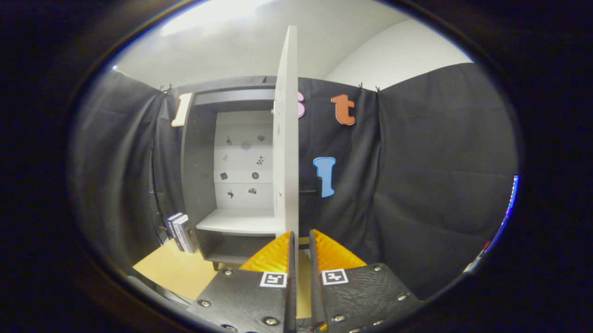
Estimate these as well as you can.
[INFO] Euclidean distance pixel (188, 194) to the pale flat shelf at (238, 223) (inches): 3.9
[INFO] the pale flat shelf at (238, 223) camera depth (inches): 8.7
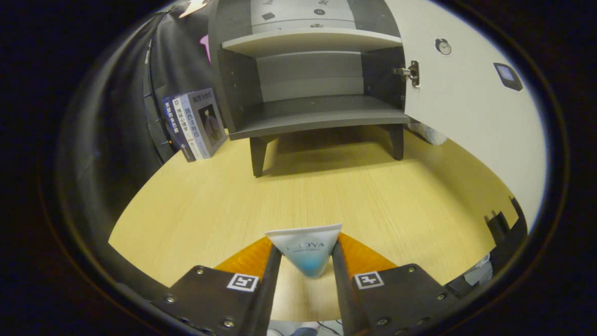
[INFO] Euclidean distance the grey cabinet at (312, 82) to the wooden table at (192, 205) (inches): 8.2
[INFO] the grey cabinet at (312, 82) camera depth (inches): 7.3
